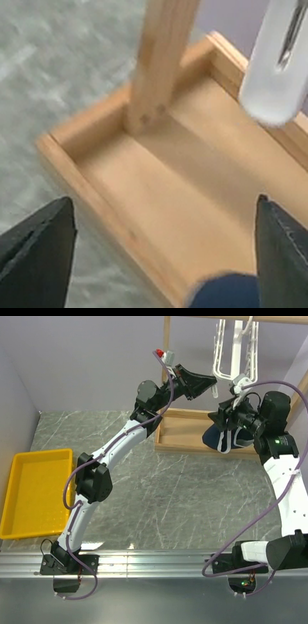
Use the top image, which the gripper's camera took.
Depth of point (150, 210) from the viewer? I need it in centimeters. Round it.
55 cm

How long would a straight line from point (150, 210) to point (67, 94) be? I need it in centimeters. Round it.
16 cm

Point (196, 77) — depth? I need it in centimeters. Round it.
63 cm

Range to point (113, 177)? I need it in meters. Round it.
0.56 m

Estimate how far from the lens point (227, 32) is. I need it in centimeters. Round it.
66 cm

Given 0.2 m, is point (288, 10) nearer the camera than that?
yes

